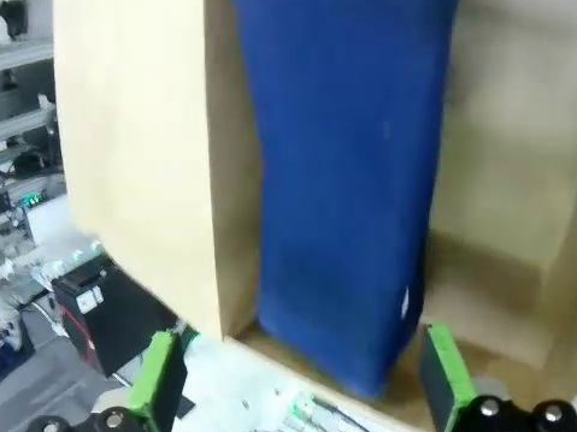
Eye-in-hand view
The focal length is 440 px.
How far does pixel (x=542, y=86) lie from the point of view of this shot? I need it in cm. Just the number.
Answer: 17.3
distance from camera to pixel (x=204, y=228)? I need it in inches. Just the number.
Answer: 8.4
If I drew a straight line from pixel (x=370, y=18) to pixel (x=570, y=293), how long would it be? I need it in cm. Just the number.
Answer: 18.8
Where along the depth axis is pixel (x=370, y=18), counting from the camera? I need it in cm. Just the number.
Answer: 10.9
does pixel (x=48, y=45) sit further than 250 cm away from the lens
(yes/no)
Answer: No.
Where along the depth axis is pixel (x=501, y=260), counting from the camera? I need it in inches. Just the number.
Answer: 8.6
